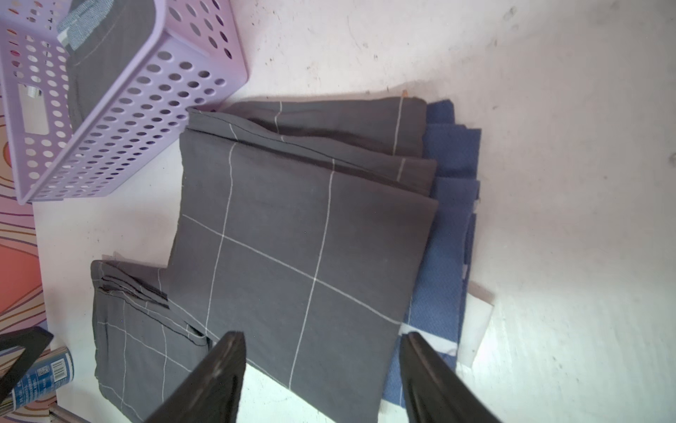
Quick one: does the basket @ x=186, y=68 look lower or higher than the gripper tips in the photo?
higher
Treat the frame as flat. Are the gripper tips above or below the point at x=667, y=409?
above
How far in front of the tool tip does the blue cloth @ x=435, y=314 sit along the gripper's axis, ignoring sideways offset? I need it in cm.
4.2 cm
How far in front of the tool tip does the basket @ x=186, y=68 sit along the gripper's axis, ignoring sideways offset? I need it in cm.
14.5 cm
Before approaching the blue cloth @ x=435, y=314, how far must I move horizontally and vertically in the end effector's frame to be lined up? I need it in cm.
right: 6.5 cm, down: 3.1 cm
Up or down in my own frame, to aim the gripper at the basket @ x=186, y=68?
up
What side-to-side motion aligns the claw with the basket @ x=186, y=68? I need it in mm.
left: 111 mm
